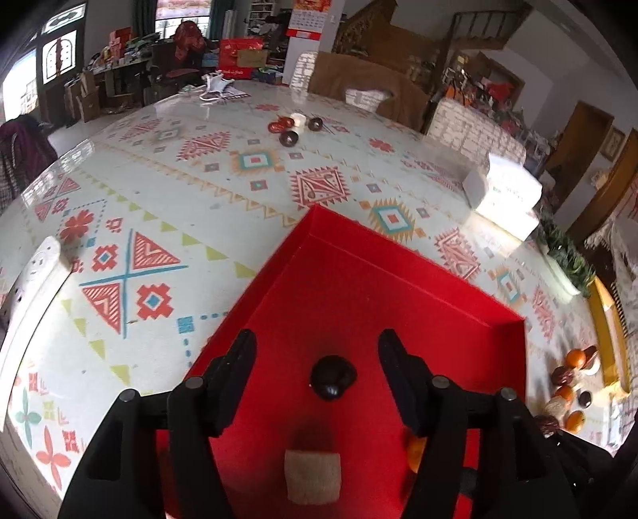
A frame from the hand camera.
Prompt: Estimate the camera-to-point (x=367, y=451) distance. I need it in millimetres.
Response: Around 122mm

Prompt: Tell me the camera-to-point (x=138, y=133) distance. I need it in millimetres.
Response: Around 298mm

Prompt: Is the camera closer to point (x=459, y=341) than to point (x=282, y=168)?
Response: Yes

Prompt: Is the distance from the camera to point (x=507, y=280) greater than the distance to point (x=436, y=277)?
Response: Yes

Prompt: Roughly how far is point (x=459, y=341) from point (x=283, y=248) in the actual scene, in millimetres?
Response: Around 169mm

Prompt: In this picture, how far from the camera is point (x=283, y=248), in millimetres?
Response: Around 170mm

